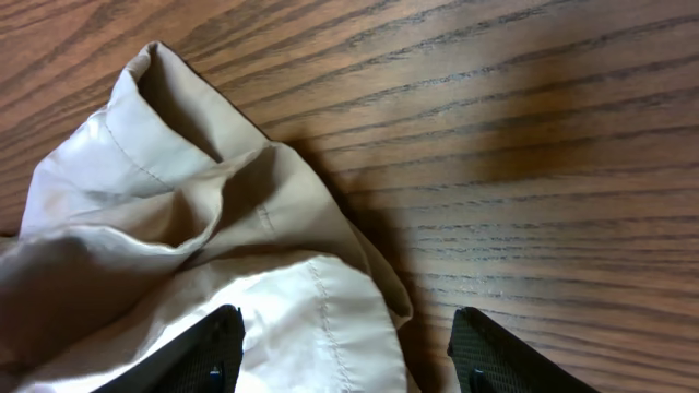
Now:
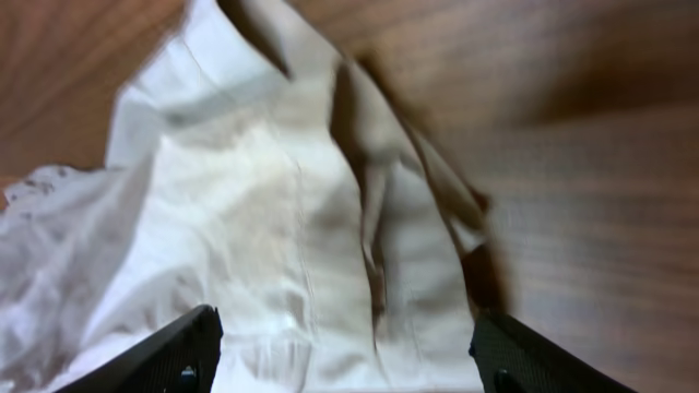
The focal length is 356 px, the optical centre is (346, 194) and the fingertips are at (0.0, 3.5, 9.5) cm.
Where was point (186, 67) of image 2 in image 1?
[105, 145]
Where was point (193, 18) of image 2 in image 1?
[114, 99]
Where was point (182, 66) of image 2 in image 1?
[102, 144]
